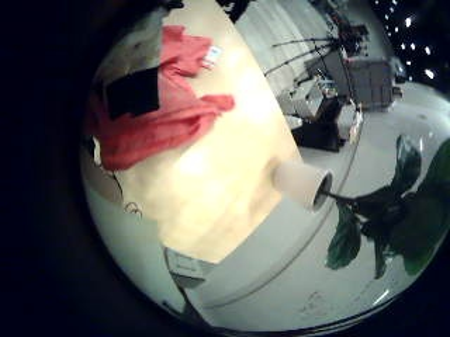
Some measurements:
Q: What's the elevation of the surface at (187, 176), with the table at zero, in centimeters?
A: about 0.0 cm
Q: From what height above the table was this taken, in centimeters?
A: about 34.2 cm
